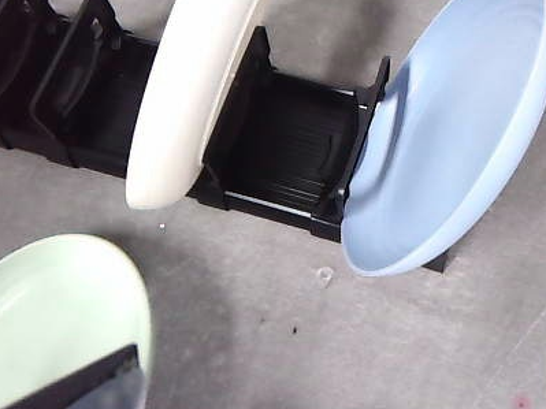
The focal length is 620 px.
Q1. Say which of the cream-white plate at [205, 55] and the green plate at [28, 315] is closer to the gripper's fingertips.
A1. the cream-white plate

Q2. Is the tool tip left of the rack at [288, 148]? (Y/N)
A2. N

Q3. How much approach distance remains between the fingertips and the rack at [288, 148]?
A3. ~34.2 cm

